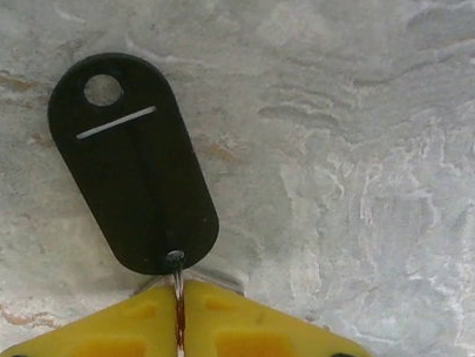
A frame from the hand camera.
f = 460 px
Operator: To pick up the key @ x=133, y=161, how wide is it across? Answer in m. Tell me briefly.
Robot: The key @ x=133, y=161: about 0.022 metres.
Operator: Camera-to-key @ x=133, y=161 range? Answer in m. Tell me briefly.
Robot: The key @ x=133, y=161 sits about 0.082 metres away.
